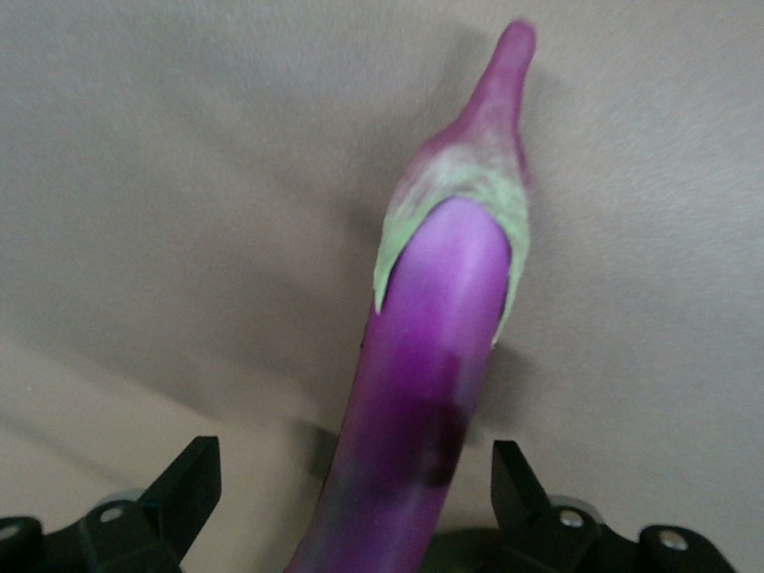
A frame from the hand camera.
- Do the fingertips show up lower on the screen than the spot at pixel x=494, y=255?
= yes
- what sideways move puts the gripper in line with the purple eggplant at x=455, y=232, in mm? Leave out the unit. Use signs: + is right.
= +26
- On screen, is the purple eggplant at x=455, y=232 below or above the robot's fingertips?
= above
